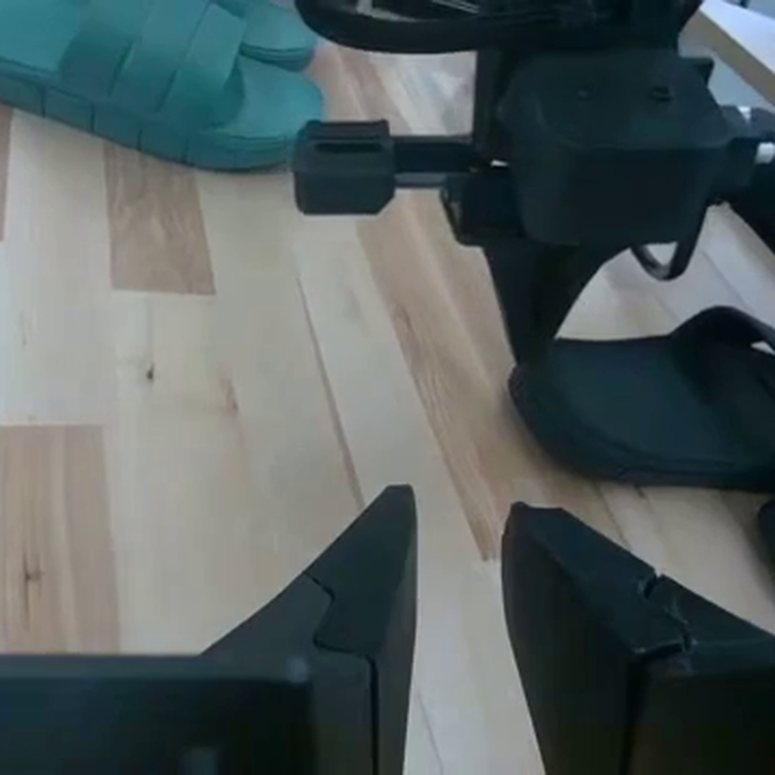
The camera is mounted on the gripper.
Input: how far sideways is the black slide at (687, 407) from the tool tip
(A) left: 14.5 cm (B) right: 14.5 cm
Output: B
Input: By how much should the gripper move forward to bring its tips level with the strap at (722, 323)?
(A) 30.0 cm (B) 50.7 cm
Output: A
Input: Which direction, left or right, aligns the end effector with the strap at (722, 323)?
(A) left (B) right
Output: B
Input: Does the TCP fall short of the black slide at (687, 407) after 50 cm along its heading?
(A) No (B) Yes
Output: A
Input: how much distance between gripper fingers and the teal slide at (162, 74)
(A) 32.8 cm (B) 54.6 cm
Output: A
